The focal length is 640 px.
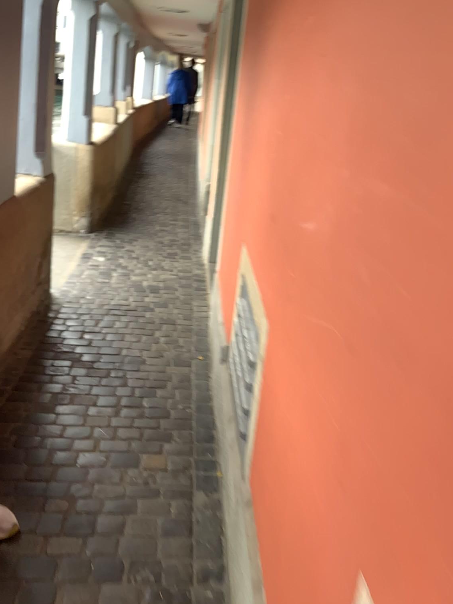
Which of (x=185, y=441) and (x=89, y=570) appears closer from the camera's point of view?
(x=89, y=570)

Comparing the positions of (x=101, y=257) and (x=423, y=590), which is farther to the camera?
(x=101, y=257)

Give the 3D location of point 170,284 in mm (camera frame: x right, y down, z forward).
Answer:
(-369, -115, 4287)

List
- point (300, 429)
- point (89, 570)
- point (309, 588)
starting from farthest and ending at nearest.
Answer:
1. point (89, 570)
2. point (300, 429)
3. point (309, 588)

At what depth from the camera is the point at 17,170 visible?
3.09 metres

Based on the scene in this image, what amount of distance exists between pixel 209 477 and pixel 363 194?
1.62 m

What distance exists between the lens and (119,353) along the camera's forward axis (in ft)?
10.6

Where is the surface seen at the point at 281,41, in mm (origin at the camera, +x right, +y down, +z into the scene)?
(153, -721, 1745)

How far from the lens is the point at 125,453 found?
93.8 inches

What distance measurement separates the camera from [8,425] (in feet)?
8.20

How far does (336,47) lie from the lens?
110 cm

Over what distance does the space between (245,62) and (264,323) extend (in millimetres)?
1382

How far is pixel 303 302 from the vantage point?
122cm

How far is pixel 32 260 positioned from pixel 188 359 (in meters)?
0.98

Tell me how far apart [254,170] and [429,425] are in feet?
5.86

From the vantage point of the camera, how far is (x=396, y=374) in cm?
69

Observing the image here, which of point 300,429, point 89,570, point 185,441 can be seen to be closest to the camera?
point 300,429

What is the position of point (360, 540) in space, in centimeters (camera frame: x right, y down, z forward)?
(16, 28, 78)

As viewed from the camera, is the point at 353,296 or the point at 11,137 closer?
the point at 353,296

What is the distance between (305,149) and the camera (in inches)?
51.7

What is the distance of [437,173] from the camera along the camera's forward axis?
2.01ft

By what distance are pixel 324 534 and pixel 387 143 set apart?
22.1 inches

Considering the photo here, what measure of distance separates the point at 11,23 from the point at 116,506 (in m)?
1.79
